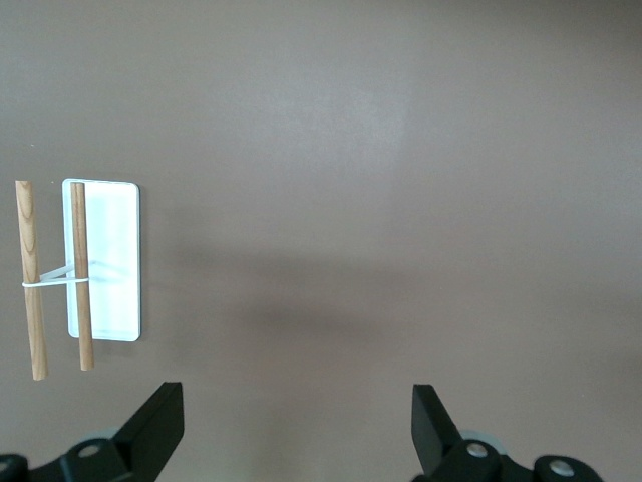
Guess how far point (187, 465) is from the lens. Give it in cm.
Looks like 63.6 cm.
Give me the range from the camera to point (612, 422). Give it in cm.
62.4 cm, roughly.
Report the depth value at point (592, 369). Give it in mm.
The depth is 607 mm.
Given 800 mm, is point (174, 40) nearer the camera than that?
yes
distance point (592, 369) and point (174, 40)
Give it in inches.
Estimated: 31.0 in.
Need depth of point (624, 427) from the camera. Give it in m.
Around 0.625 m.
